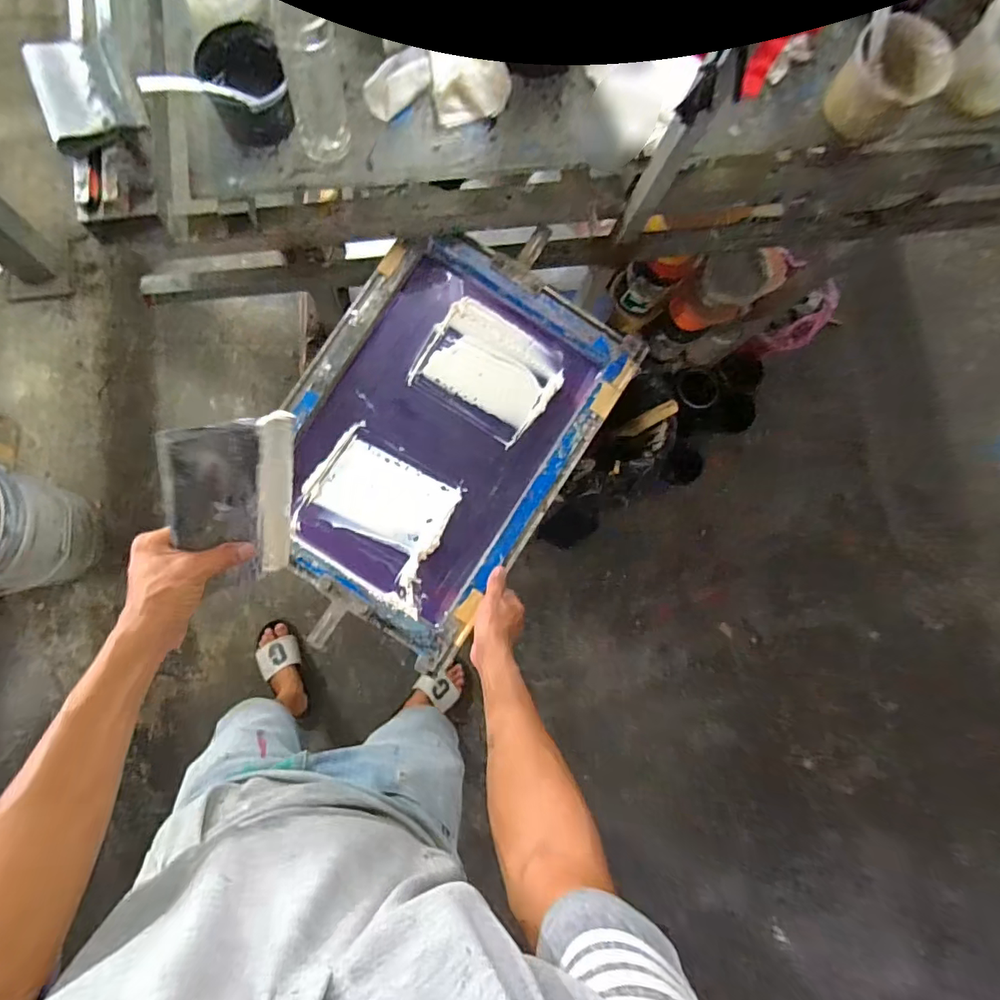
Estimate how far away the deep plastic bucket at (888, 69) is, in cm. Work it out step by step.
Endpoints: (924, 18), (849, 144)
Real size: about 18.4 cm
Size in pixels = sqrt((924 - 849)^2 + (144 - 18)^2) = 147 px
Focal length: about 510 px
Depth = focal length * real size / size in pixels = 510 * 18.4 / 147 = 63.8 cm
